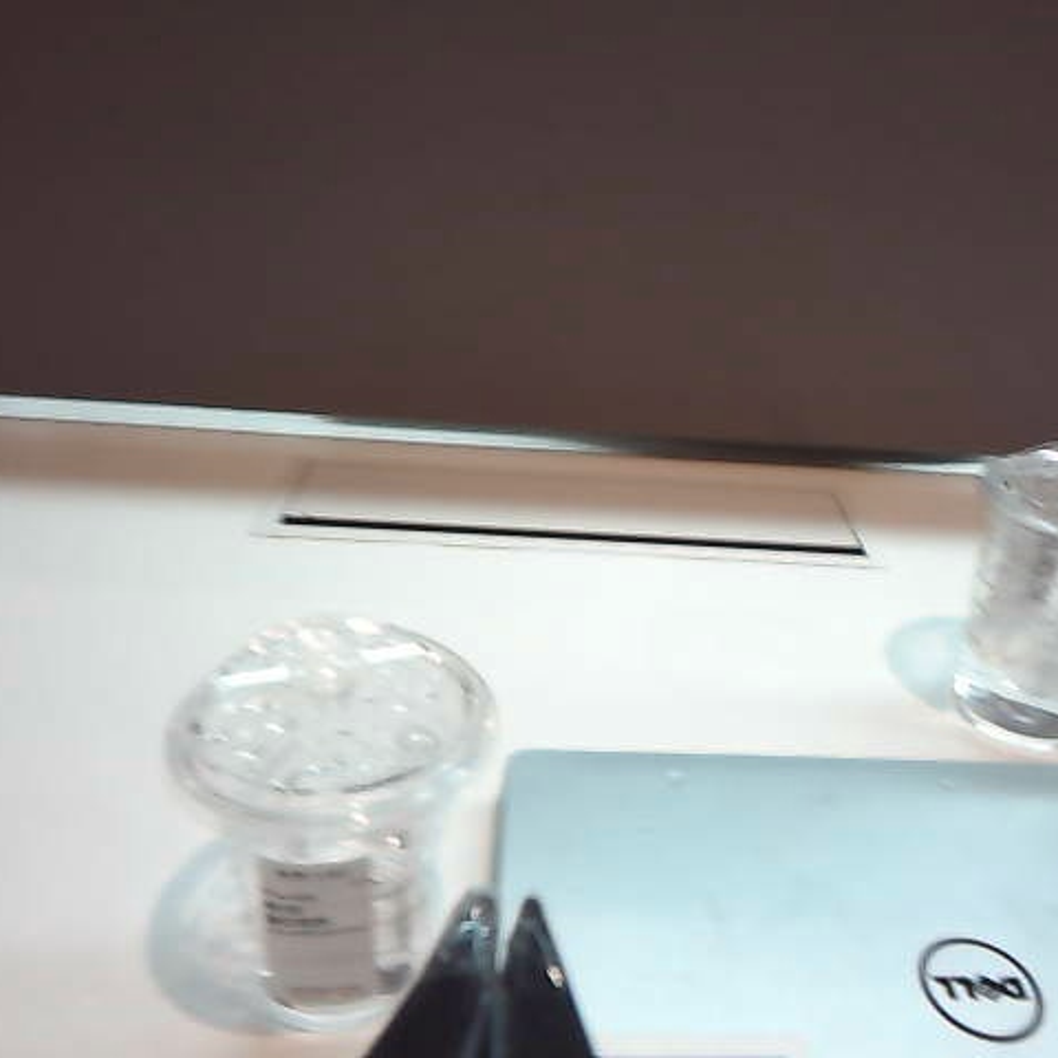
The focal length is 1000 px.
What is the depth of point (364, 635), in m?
0.33
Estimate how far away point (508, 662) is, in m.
0.52
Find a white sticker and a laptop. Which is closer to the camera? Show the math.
White sticker: at (316, 904), depth ≈ 29.0 cm
Laptop: at (851, 909), depth ≈ 36.2 cm
Depths: 29.0 < 36.2
Closer to the camera: white sticker
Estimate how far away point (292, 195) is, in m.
0.66
